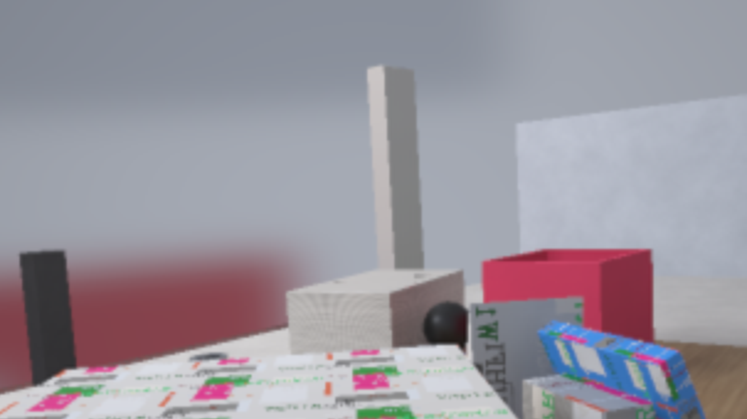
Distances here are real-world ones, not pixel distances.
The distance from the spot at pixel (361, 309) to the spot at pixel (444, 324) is 9 cm.
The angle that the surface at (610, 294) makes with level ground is 90°.
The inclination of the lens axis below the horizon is 1°.
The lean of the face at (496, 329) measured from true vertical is 0°.
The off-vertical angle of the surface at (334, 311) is 0°.
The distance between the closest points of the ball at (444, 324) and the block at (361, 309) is 1 cm.
